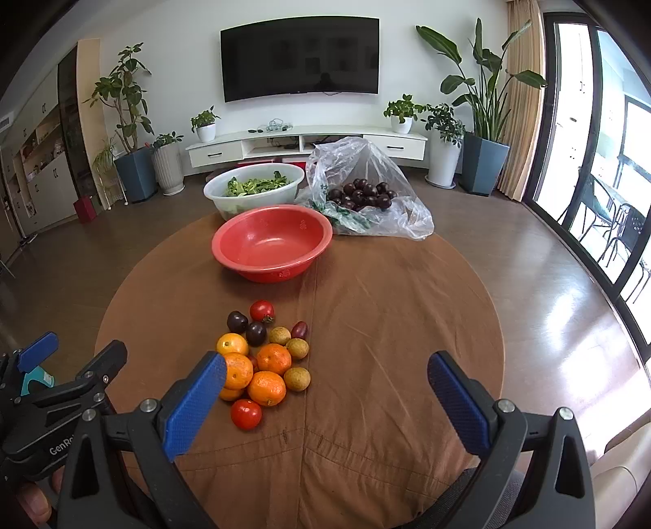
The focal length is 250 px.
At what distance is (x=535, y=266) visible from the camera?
1156 mm

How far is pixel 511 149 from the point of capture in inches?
63.42

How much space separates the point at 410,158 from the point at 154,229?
2.091 m

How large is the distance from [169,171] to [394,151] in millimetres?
1998

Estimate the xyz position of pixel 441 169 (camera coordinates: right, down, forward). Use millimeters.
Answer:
(972, -954, 1788)

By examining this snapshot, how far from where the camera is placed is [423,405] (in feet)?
0.759

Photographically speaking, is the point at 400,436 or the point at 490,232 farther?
the point at 490,232

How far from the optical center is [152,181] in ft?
6.362

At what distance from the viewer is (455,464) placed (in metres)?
0.174

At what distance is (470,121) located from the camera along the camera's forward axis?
1.663m

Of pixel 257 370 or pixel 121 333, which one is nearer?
pixel 257 370

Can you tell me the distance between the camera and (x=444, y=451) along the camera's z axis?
0.617 ft

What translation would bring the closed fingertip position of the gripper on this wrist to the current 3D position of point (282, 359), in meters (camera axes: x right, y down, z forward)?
(-0.047, 0.045, 0.120)

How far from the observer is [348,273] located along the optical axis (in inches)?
15.50

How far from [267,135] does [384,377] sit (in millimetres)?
2011

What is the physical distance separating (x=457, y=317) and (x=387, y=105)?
2.168m

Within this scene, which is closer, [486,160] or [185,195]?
[486,160]

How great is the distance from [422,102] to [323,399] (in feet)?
7.745

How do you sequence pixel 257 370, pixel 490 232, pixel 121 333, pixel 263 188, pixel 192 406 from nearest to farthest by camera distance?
pixel 192 406 < pixel 257 370 < pixel 121 333 < pixel 263 188 < pixel 490 232

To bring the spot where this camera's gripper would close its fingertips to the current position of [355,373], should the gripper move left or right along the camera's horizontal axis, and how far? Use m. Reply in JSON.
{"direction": "right", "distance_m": 0.031}

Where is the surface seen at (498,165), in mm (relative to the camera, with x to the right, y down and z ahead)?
(1484, -1008, 1599)

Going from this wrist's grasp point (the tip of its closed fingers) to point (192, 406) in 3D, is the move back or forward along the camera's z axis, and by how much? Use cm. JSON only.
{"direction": "back", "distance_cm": 5.5}

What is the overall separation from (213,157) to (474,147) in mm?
2221

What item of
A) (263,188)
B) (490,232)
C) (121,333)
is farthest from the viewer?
(490,232)

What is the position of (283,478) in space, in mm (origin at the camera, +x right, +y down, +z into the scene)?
(-40, 184, 177)

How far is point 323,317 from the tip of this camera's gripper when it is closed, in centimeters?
20.0

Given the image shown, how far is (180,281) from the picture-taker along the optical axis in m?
0.382
